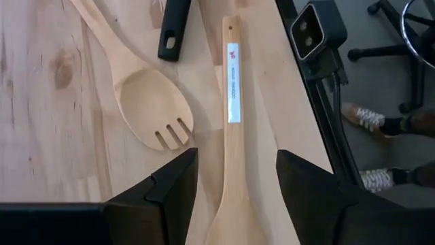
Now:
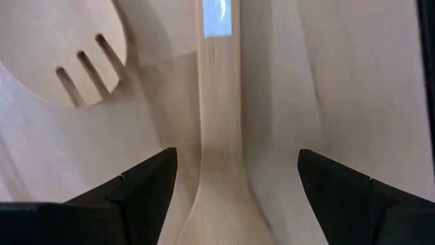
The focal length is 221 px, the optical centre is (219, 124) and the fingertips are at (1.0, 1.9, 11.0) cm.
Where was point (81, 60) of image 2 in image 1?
[168, 128]
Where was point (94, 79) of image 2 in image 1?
[175, 138]
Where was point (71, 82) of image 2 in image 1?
[162, 138]
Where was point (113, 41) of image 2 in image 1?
[186, 121]
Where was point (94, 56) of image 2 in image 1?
[175, 127]
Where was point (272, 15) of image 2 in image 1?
[256, 115]
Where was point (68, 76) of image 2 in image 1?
[161, 135]
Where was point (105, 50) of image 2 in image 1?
[181, 125]
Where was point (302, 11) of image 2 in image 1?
[269, 114]
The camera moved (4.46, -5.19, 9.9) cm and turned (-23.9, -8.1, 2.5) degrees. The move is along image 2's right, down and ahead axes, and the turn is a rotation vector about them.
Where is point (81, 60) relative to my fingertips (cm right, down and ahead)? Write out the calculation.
In image 1: (168, 128)
Lens distortion: small
With the camera's turn undone = (168, 128) rotated by (23.9, 8.1, -2.5) degrees = (196, 34)
Shift in x = 196 - 81 = 115 px
Pixels from centre = 196 - 219 = -23 px
Depth = (focal length × move right - pixels from centre × move ahead) / shift = (221 × 4.46 - (-23) × 9.9) / 115 = (985.66 - (-227.7)) / 115 = 1213.36 / 115 = 10.6 cm
Right of the camera = (x - centre x) × depth / focal length = (81 - 219) × 10.6 / 221 = -6.6 cm
Down from the camera = (y - centre y) × depth / focal length = (60 - 124) × 10.6 / 221 = -3.1 cm
From the fingertips = (right, down, depth) - fingertips = (-6.6, -3.1, 10.6) - (1.0, 1.9, 11.0) = (-7.6, -5.0, -0.4) cm
Would closing now pinch that exact spot? no
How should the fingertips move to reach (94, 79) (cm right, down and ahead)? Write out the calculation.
In image 1: (175, 138)
Lens distortion: small
With the camera's turn undone = (175, 138) rotated by (23.9, 8.1, -2.5) degrees = (204, 44)
Shift in x = 204 - 94 = 110 px
Pixels from centre = 204 - 219 = -15 px
Depth = (focal length × move right - pixels from centre × move ahead) / shift = (221 × 4.46 - (-15) × 9.9) / 110 = (985.66 - (-148.5)) / 110 = 1134.16 / 110 = 10.3 cm
Right of the camera = (x - centre x) × depth / focal length = (94 - 219) × 10.3 / 221 = -5.8 cm
Down from the camera = (y - centre y) × depth / focal length = (79 - 124) × 10.3 / 221 = -2.1 cm
From the fingertips = (right, down, depth) - fingertips = (-5.8, -2.1, 10.3) - (1.0, 1.9, 11.0) = (-6.8, -4.0, -0.7) cm
Would closing now pinch that exact spot? no
